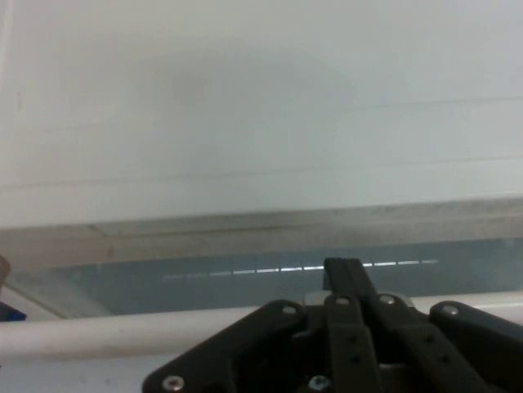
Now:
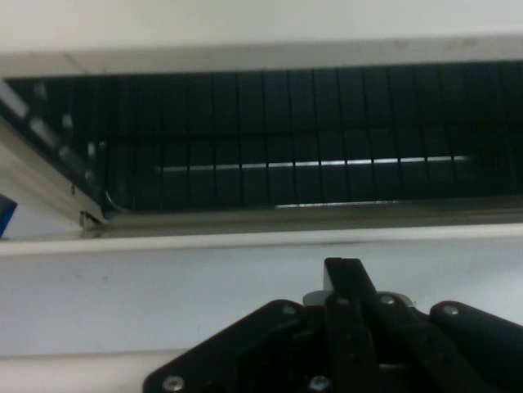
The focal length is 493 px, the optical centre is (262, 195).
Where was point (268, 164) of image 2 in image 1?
[257, 271]
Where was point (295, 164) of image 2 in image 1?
[281, 269]
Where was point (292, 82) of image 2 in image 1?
hidden
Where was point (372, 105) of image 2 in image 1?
hidden
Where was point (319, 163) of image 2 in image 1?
[302, 268]
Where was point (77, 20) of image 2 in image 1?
[99, 201]
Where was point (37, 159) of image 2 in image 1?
[56, 283]
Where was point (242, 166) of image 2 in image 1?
[233, 272]
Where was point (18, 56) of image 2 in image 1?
[54, 227]
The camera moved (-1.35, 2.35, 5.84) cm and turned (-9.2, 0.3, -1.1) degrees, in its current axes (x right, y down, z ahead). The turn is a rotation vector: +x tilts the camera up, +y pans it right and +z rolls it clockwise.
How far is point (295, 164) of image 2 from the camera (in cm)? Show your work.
Match in image 1: (281, 269)
Lens distortion: small
Without the rotation = (281, 269) rotated by (9.2, -0.3, 1.1) degrees = (278, 190)
Shift in y = 190 − 164 = 26 px
Pixels from centre = 190 − 195 = -5 px
Depth = (focal length × move down − pixels from centre × move ahead) / shift = (493 × 2.35 − (-5) × 5.84) / 26 = (1158.55 − (-29.2)) / 26 = 1187.75 / 26 = 45.7 cm
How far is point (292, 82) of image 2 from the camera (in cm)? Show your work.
Match in image 1: hidden, so can't triangulate
Depth ≈ 46.6 cm
